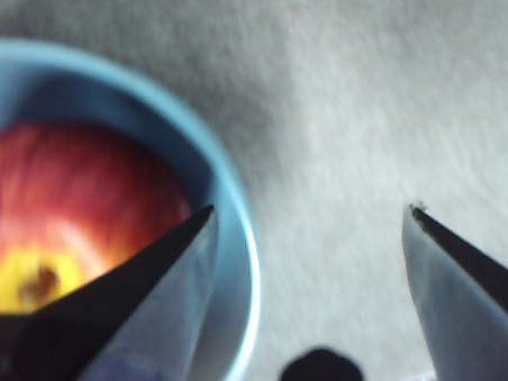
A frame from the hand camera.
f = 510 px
* **the bowl seen at (232,224) vs the apple seen at (48,211) nearest fingers:** bowl
